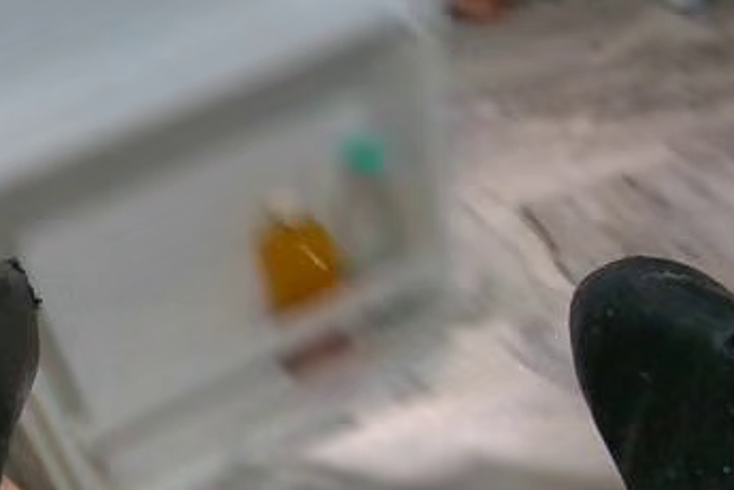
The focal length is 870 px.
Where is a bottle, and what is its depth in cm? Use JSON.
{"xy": [367, 201], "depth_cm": 70.3}
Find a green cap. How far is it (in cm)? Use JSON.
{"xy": [362, 152], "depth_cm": 67.7}
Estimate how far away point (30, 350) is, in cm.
10.6
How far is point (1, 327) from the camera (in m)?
0.092
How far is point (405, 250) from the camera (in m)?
0.745
